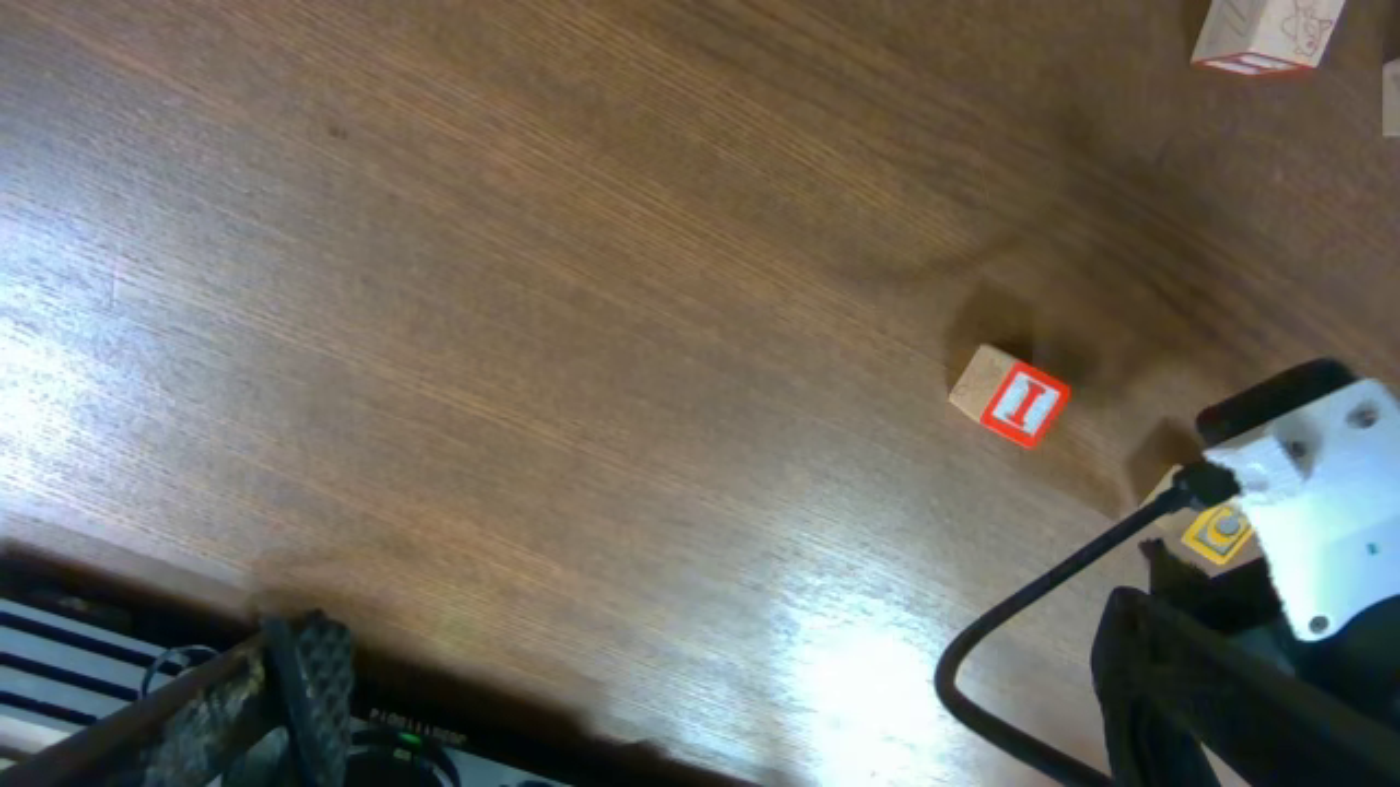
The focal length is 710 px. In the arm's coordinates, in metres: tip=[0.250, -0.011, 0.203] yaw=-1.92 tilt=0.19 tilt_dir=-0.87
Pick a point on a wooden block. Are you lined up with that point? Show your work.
Wooden block: at (1208, 536)
Spot straight below the gripper: (650, 328)
Offset right in the picture ~ 0.254 m
Offset up in the picture ~ -0.093 m
Picture right, in the arm's axes = (cos(yaw), sin(yaw)) = (cos(-1.92), sin(-1.92)) = (-0.342, -0.940)
Picture up, in the arm's axes = (-sin(yaw), cos(yaw)) = (0.940, -0.342)
Move = offset right * picture right + offset up * picture up = 0.254 * (-0.342, -0.940) + (-0.093) * (0.940, -0.342) = (-0.174, -0.207) m
Target = tip + move = (0.250, -0.011) + (-0.174, -0.207) = (0.076, -0.218) m
Distance to move = sqrt((-0.174)**2 + (-0.207)**2) = 0.270 m
Lined up (within 0.02 m)? 0.270 >= 0.02, so no
